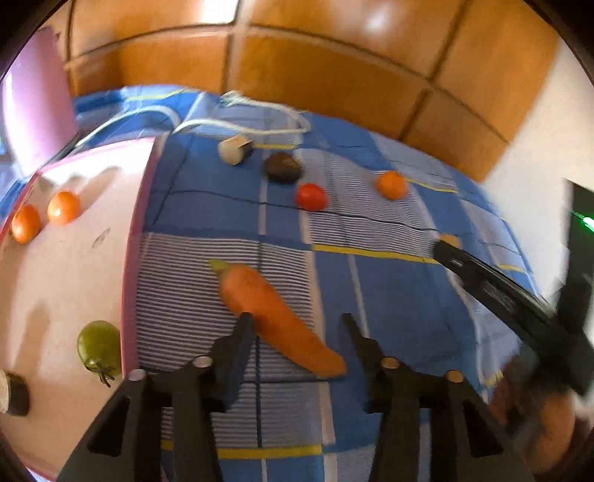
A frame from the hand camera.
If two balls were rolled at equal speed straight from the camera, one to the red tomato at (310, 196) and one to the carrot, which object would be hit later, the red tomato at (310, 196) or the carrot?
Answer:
the red tomato
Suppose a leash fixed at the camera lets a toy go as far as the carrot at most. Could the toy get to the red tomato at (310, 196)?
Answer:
no
